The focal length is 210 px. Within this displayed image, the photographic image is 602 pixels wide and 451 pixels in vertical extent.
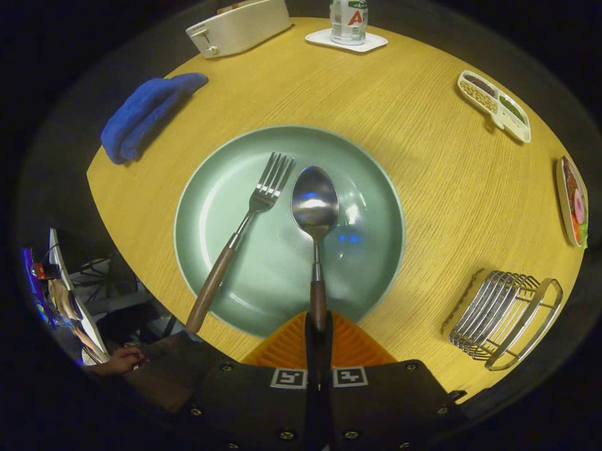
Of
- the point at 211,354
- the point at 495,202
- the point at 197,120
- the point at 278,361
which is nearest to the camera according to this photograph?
the point at 278,361

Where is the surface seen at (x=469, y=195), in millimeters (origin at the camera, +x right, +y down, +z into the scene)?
(177, -40, 162)

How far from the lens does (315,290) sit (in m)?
0.140

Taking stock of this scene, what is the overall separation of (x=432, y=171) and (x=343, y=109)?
0.127 meters

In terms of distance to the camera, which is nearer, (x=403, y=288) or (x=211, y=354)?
(x=403, y=288)

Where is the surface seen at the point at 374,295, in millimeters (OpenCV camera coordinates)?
(58, 65, 148)

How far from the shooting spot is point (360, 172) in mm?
169

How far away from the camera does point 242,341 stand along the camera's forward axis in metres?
0.184

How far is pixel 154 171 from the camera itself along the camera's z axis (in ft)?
0.743

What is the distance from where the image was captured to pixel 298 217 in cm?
16.6

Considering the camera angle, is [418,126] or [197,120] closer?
[418,126]

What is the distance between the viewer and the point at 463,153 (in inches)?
6.58

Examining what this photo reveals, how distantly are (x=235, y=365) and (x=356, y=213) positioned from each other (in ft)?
0.513

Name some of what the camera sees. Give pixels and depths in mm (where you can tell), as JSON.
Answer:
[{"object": "green plate", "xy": [209, 207], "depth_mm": 192}, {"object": "wire cutlery holder", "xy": [504, 319]}, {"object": "fork", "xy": [241, 232], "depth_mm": 177}]

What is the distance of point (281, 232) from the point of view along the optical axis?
18.4 cm

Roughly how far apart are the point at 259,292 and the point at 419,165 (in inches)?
8.37

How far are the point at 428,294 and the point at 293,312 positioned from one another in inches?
5.15

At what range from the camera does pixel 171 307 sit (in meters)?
0.201
